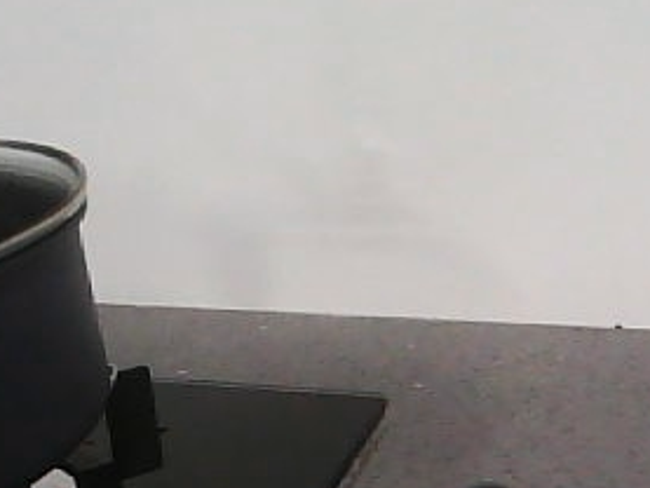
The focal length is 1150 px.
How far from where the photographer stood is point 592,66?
571 mm

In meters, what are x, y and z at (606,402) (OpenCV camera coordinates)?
(0.136, 0.077, 0.544)

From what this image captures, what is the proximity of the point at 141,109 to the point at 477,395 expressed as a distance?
0.257 meters

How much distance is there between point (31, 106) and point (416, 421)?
12.03 inches

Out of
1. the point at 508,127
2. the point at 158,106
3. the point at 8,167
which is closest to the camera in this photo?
the point at 8,167

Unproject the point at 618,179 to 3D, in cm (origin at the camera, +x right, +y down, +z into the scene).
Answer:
(15.3, -3.4, 58.8)

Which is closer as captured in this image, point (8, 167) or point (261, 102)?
point (8, 167)

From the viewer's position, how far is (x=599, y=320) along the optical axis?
0.622m

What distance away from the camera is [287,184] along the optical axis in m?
0.658

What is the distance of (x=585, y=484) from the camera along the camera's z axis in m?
0.485

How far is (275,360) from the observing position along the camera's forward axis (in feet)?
2.066

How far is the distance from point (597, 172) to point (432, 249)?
10.5 cm

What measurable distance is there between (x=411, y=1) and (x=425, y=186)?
3.96 inches

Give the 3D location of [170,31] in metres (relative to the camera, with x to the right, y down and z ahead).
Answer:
(-0.083, -0.116, 0.647)

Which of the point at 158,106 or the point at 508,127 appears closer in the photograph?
the point at 508,127

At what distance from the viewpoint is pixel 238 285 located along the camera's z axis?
27.43 inches

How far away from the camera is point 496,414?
548 millimetres

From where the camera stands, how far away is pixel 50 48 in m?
0.676

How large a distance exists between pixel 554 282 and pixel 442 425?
125mm

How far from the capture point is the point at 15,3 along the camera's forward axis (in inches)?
26.52

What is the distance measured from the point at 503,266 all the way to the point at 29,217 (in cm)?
29.4

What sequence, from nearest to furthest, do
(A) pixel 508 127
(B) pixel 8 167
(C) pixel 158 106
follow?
1. (B) pixel 8 167
2. (A) pixel 508 127
3. (C) pixel 158 106

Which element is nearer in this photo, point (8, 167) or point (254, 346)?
point (8, 167)
